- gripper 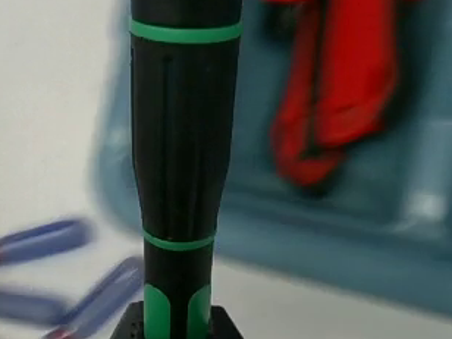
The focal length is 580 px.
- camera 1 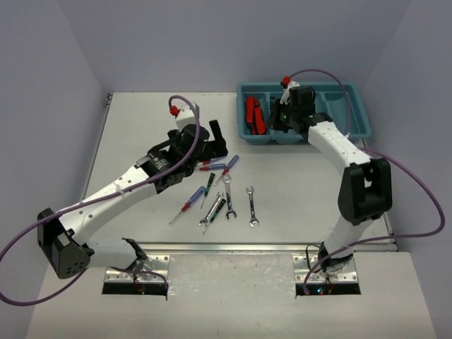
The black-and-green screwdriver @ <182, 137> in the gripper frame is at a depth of 9cm.
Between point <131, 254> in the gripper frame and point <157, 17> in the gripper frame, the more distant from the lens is point <131, 254> in the gripper frame.
